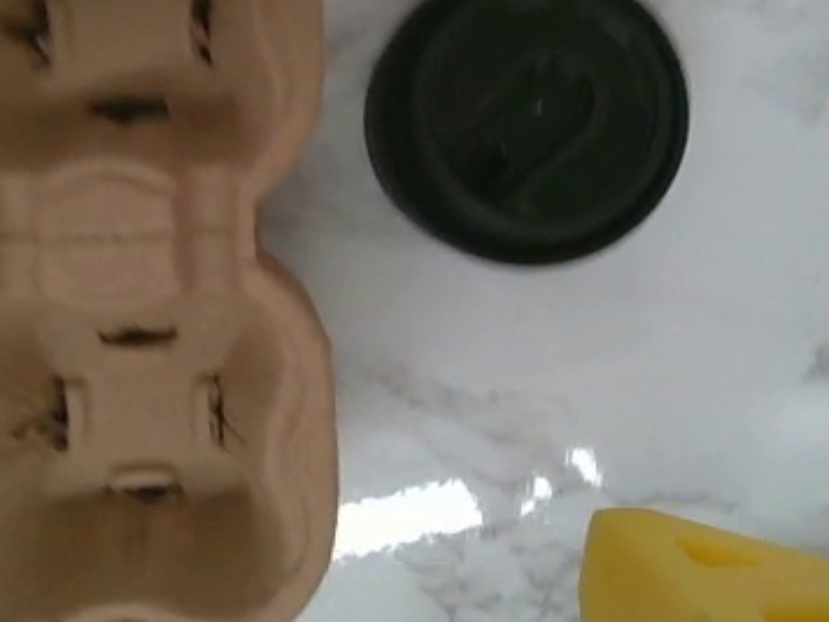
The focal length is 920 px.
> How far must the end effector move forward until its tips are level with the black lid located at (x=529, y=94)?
0.170 meters.
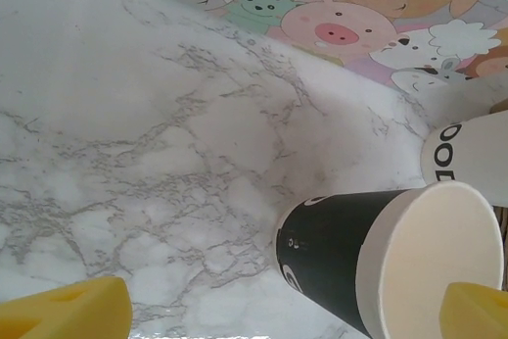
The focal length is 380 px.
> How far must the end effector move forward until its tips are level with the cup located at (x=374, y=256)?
0.053 meters.
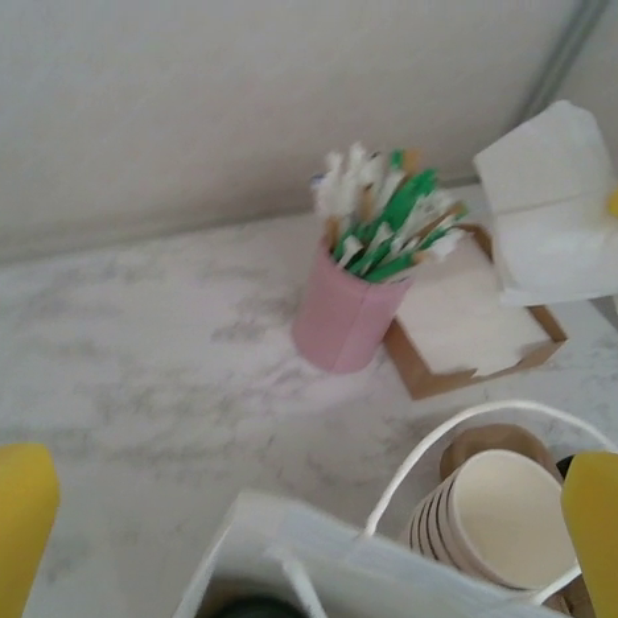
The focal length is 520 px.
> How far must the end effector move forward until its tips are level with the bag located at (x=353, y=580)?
0.103 meters.
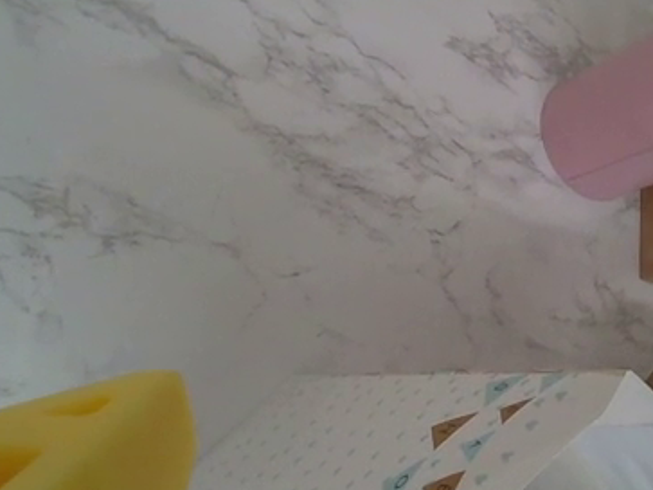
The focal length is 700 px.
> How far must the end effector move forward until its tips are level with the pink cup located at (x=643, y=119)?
0.371 meters.
